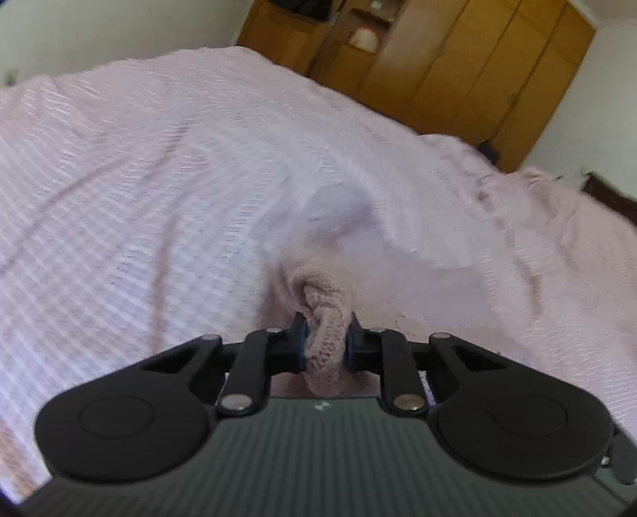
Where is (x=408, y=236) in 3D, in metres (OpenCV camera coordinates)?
(0.120, -0.015, 0.414)

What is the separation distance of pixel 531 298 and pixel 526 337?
14.5 centimetres

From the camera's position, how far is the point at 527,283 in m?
0.50

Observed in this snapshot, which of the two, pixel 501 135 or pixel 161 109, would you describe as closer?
pixel 161 109

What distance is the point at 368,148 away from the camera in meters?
0.67

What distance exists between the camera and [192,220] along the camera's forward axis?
242mm

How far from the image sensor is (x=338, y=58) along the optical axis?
7.653ft

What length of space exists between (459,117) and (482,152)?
37.7cm

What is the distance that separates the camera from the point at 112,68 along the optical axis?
0.45 meters

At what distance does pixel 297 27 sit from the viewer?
2.49m

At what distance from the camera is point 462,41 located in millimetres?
1877

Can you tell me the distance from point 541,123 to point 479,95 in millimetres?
735

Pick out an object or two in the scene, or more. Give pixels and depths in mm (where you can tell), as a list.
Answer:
- garment (325, 318)
- pink checked sheet (119, 198): 217 mm

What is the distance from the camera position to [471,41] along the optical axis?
185.9cm

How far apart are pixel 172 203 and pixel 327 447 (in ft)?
0.83

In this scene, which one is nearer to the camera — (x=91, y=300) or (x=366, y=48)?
(x=91, y=300)

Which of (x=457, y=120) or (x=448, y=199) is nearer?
(x=448, y=199)

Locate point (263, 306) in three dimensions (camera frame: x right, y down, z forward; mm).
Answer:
(-45, 44, 214)
